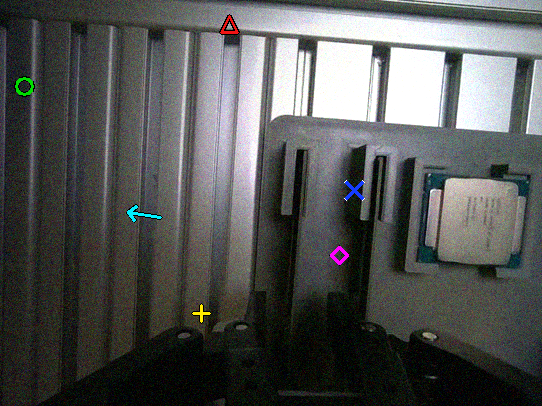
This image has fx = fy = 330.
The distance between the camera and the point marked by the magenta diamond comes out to 17.5 centimeters.
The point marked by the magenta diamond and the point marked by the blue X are 3.5 centimeters apart.
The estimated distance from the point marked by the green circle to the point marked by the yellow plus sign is 15.5 centimeters.
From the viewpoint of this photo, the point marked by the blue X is 16.5 centimeters away.
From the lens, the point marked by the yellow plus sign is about 18.5 centimeters away.
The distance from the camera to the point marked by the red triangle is 17.6 centimeters.
